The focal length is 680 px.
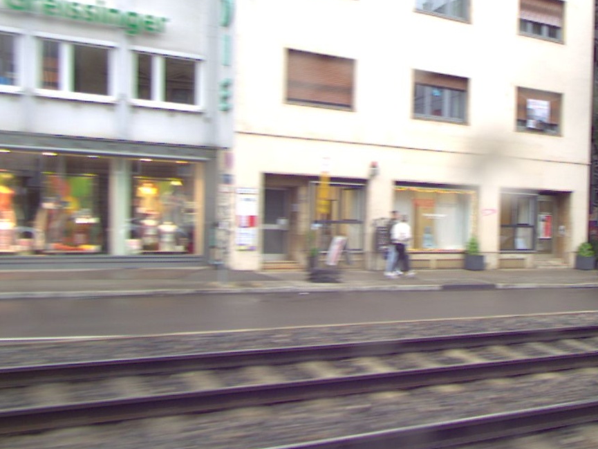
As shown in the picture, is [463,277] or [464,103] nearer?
[463,277]

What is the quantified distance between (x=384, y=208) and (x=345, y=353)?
13499mm

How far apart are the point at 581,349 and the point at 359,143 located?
1282 centimetres

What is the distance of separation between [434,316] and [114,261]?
11213 mm

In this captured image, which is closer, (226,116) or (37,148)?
(37,148)

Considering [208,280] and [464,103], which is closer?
[208,280]

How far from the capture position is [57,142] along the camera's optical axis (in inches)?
723

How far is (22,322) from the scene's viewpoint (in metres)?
10.2

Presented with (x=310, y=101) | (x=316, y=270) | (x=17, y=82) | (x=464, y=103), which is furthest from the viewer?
(x=464, y=103)

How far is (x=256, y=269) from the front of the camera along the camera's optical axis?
1894 centimetres

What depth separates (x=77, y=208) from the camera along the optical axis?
19267mm

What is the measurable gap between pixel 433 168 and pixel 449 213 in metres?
1.98

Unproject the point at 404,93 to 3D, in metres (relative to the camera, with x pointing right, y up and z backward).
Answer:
(3.35, 3.98, -21.32)

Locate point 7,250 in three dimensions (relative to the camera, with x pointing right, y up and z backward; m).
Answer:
(-4.02, -0.35, -9.90)

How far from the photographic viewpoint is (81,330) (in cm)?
963

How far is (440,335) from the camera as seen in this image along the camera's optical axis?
845 centimetres

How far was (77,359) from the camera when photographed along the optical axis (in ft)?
24.1

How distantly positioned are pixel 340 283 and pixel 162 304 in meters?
5.36

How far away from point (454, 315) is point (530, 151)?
13.9 metres

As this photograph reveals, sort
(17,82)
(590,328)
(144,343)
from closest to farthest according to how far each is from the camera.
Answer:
(144,343) → (590,328) → (17,82)

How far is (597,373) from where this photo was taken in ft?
21.9

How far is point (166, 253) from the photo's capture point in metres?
19.6

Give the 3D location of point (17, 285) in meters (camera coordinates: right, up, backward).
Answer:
(-3.95, -0.83, -10.07)
